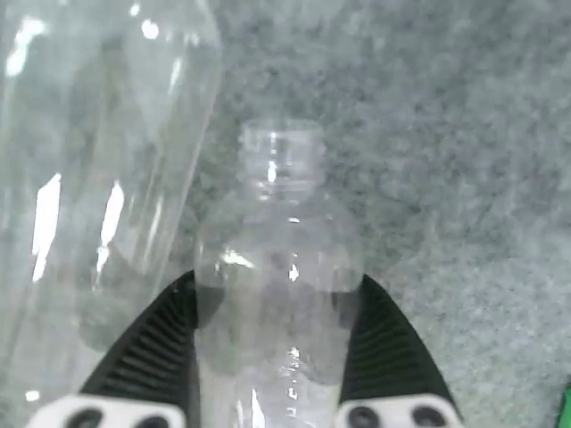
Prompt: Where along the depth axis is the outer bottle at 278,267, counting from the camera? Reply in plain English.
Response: From where the picture was taken, the outer bottle at 278,267 is about 11.3 cm away.

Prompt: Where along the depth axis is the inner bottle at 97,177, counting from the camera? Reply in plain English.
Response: From where the picture was taken, the inner bottle at 97,177 is about 11.4 cm away.

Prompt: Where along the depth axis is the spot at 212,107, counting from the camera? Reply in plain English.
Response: From where the picture was taken, the spot at 212,107 is about 10.7 cm away.

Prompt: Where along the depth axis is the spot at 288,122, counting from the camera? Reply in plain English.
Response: From where the picture was taken, the spot at 288,122 is about 10.7 cm away.

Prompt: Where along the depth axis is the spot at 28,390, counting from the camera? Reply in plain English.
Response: From where the picture was taken, the spot at 28,390 is about 14.2 cm away.

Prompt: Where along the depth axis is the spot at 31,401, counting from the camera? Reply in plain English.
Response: From where the picture was taken, the spot at 31,401 is about 14.3 cm away.

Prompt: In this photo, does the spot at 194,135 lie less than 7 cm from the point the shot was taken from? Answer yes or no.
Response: no

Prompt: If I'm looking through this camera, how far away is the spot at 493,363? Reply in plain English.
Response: In this image, the depth of the spot at 493,363 is roughly 14.0 cm.

